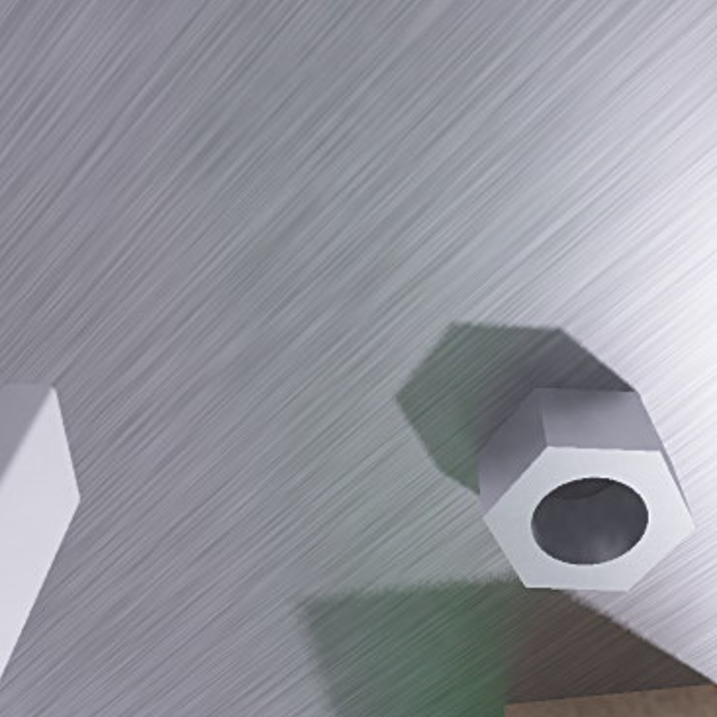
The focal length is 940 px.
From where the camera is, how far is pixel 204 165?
0.177 meters

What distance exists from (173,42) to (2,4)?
3.0 cm

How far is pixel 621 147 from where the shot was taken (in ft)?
0.559

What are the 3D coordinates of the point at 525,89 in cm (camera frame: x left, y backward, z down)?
(-3.0, -16.5, -4.9)

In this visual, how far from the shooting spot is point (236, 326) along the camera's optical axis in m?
0.196

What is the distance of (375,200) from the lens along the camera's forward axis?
17.9cm

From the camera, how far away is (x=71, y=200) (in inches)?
7.18

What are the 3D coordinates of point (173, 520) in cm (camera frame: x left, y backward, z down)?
(4.3, -22.7, 3.8)

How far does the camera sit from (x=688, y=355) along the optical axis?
0.640ft

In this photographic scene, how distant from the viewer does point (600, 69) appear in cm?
16.3

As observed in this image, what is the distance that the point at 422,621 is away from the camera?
0.243 meters

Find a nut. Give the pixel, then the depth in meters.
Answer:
(590,525), 0.210 meters
